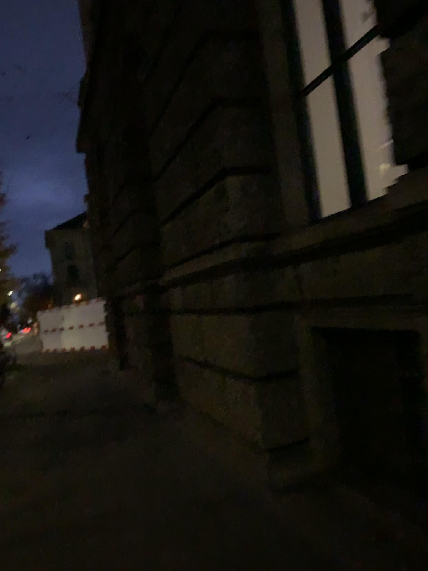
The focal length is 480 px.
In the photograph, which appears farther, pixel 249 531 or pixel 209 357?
pixel 209 357

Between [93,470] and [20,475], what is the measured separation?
2.38 feet

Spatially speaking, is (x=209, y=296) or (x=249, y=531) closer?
(x=249, y=531)

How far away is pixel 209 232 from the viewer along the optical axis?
397cm

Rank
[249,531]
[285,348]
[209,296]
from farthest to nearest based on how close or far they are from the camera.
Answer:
1. [209,296]
2. [285,348]
3. [249,531]

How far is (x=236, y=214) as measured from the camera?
139 inches

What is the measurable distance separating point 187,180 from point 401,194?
2.72 meters

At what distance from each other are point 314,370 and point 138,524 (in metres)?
1.59

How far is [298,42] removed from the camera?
3727 mm

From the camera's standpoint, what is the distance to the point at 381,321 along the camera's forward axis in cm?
266

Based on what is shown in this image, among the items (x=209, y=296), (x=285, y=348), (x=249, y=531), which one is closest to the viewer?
(x=249, y=531)

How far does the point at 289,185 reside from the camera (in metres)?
3.56

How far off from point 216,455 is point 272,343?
144cm

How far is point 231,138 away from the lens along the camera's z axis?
3.46 meters

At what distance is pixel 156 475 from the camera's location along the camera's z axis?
13.5ft

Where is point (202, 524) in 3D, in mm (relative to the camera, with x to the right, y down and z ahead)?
(-64, 1557, 3033)

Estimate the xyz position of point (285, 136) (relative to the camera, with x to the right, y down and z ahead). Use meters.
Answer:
(0.54, -1.07, 3.57)

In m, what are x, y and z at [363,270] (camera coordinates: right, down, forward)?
(0.82, -0.05, 2.60)

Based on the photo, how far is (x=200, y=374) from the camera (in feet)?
15.0

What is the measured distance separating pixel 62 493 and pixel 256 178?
299 centimetres

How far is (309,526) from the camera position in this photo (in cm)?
277

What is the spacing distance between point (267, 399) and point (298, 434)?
35 centimetres
